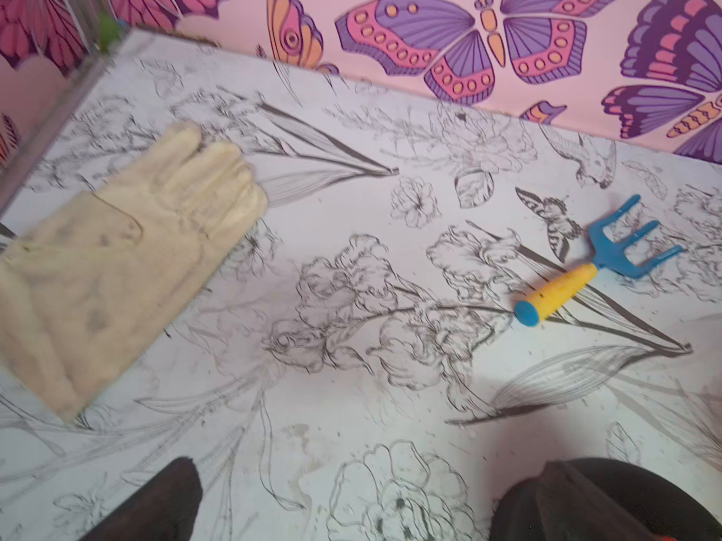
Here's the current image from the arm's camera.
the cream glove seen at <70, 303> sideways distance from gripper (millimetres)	left 226
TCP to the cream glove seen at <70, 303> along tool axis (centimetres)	16.7
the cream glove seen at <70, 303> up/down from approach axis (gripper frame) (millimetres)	down 45
